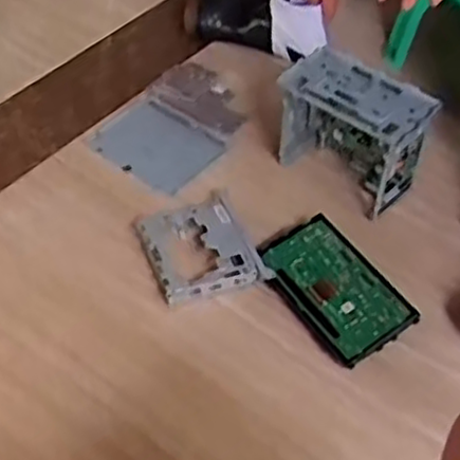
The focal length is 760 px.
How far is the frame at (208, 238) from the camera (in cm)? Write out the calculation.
Opposite edges: (151, 269), (247, 235)
Actual span ≈ 13.8 cm
Span in pixels = √((247 - 151)² + (269 - 235)²) = 102 px
Distance = focal length × actual span / span in pixels = 760 × 13.8 / 102 = 102.8 cm
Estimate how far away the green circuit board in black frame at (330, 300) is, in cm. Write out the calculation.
Opposite edges: (279, 235), (387, 343)
Actual span ≈ 20.0 cm
Span in pixels = √((387 - 279)² + (343 - 235)²) = 153 px
Distance = focal length × actual span / span in pixels = 760 × 20.0 / 153 = 99.3 cm
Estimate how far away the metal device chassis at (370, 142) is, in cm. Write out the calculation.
Opposite edges: (278, 80), (423, 147)
Actual span ≈ 22.4 cm
Span in pixels = √((423 - 278)² + (147 - 80)²) = 160 px
Distance = focal length × actual span / span in pixels = 760 × 22.4 / 160 = 106.4 cm
